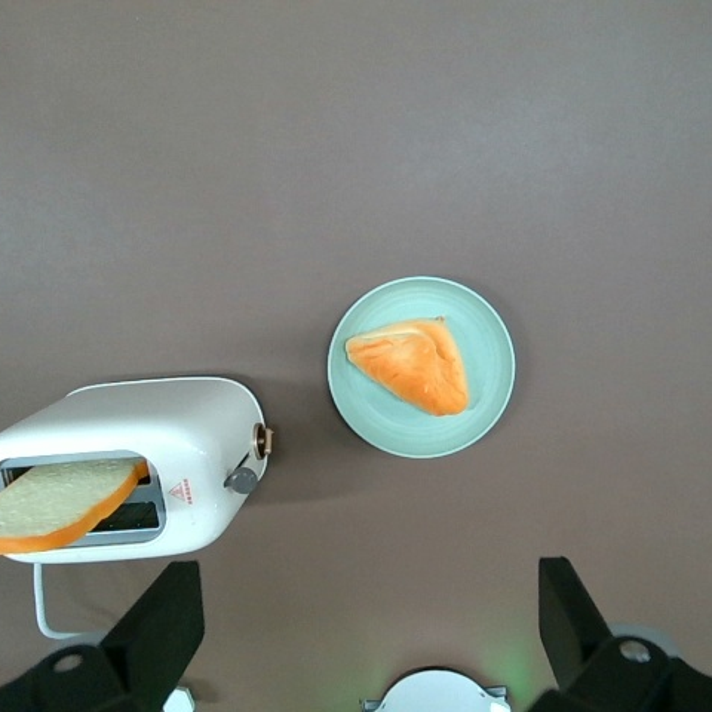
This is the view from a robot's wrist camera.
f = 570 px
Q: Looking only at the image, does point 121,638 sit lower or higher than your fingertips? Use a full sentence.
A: In the image, point 121,638 appears lower than the fingertips.
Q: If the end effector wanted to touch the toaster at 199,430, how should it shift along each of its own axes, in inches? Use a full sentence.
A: In gripper coordinates, the offset from the fingertips to the toaster at 199,430 is 7.0in left, 2.2in down and 13.5in forward.
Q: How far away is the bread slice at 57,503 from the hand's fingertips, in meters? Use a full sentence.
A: The gap between the jaw tips and the bread slice at 57,503 is about 0.411m.
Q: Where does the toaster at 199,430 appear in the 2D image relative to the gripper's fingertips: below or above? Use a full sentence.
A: The toaster at 199,430 appears above the gripper's fingertips in the 2D image.
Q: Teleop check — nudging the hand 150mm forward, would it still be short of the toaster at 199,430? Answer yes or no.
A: yes
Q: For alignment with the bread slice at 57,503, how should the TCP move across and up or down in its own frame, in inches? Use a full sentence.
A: Aligning the claw with the bread slice at 57,503 in the tool frame takes 10.9in left and 4.0in down.
